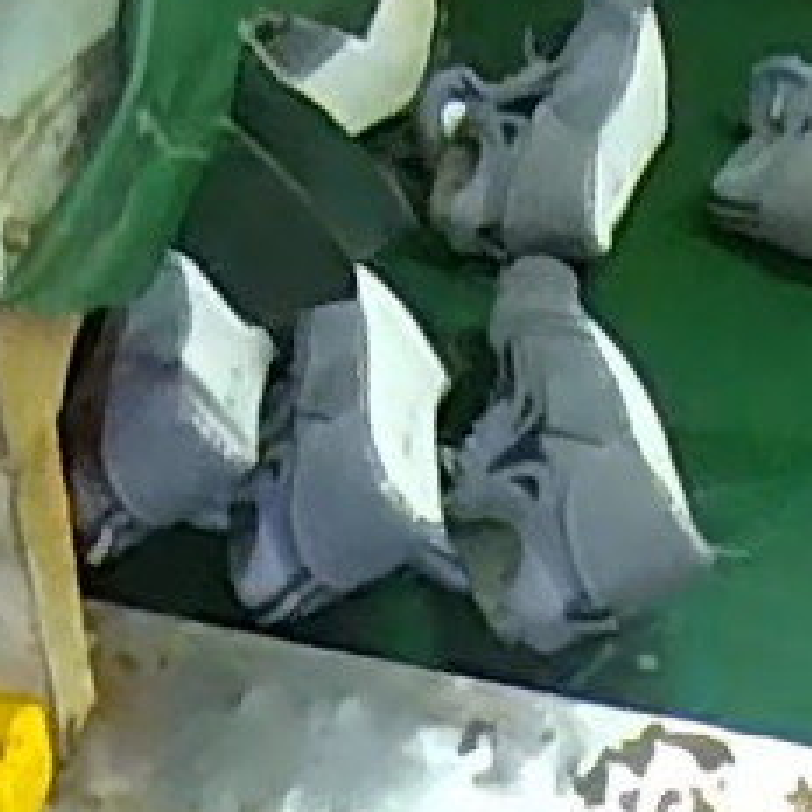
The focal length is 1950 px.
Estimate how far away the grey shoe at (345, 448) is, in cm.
103.3
